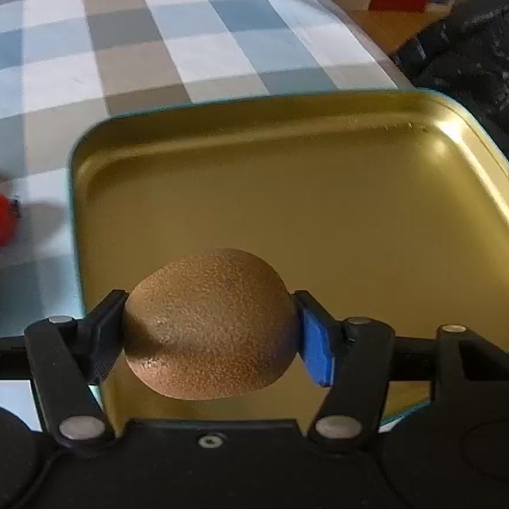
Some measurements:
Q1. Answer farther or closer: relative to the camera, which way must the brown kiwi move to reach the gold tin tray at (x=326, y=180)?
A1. Farther

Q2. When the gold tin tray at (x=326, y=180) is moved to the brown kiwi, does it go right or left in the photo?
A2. Left

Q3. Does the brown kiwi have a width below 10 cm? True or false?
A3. True

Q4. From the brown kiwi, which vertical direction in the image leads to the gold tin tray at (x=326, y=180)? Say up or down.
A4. Up

